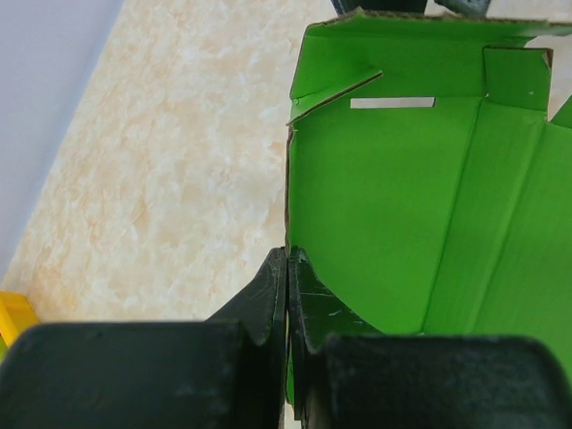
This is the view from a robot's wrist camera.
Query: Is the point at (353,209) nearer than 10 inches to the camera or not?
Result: Yes.
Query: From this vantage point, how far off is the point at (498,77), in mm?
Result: The depth is 134 millimeters.
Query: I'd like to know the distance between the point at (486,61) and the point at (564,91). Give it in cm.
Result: ~24.7 centimeters
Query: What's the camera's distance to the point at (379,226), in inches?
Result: Maybe 6.2 inches.
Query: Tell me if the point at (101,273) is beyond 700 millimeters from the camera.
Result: No.
